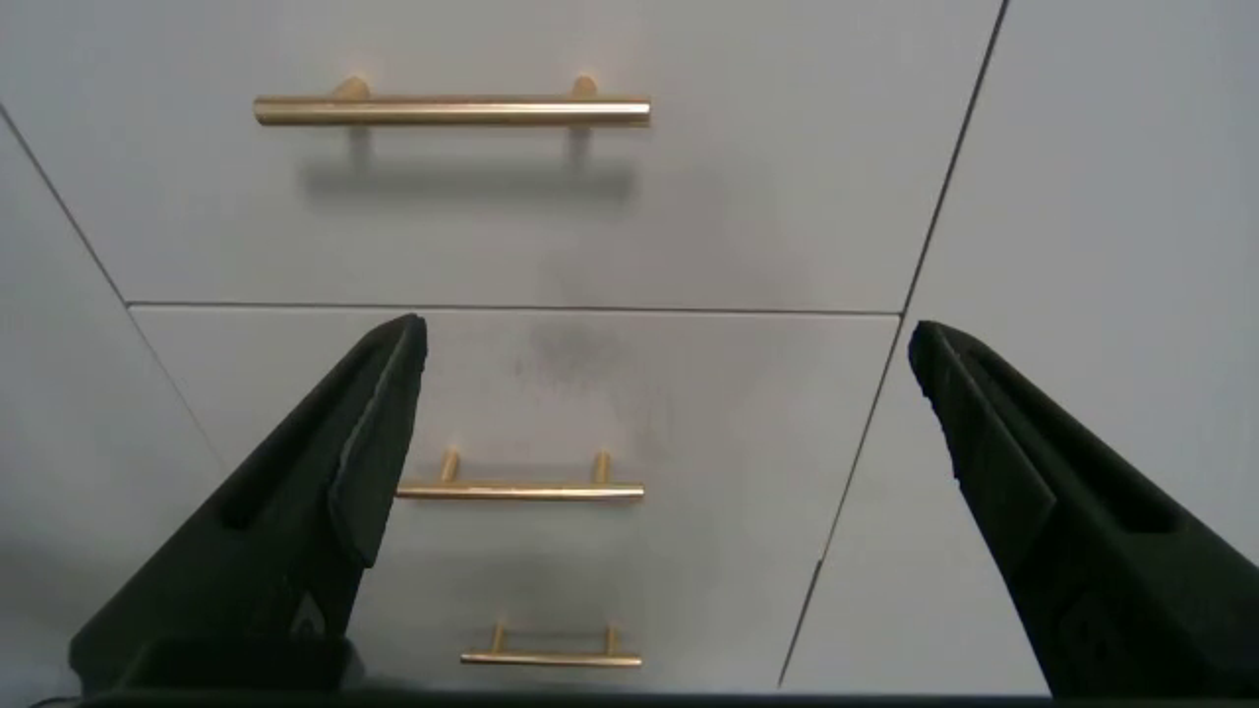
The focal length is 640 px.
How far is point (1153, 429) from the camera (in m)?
0.445
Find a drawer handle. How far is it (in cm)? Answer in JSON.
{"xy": [579, 109], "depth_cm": 24.7}
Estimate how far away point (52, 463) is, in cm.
43.6
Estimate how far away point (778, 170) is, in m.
0.304
